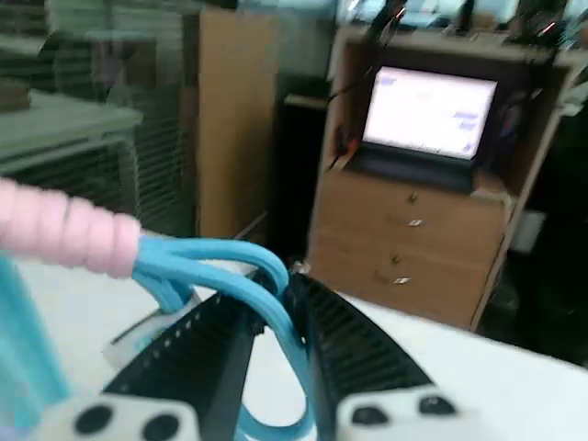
From the viewpoint of this photo, the point at x=233, y=225 is 122.0 cm away.
The estimated distance from the pink bead @ x=63, y=231 to the point at x=233, y=225 is 113.6 cm.
From the camera's viewpoint, the closer of the point at x=256, y=143 and the pink bead @ x=63, y=231 is the pink bead @ x=63, y=231.
The camera sees the point at x=377, y=255 at a depth of 103.4 cm.
Going straight from the point at x=412, y=62 to the point at x=539, y=60 covers 33.7 cm.
From the lens, the point at x=539, y=60 is about 92.2 cm away.
The picture puts the point at x=198, y=270 at a depth of 11.3 cm.
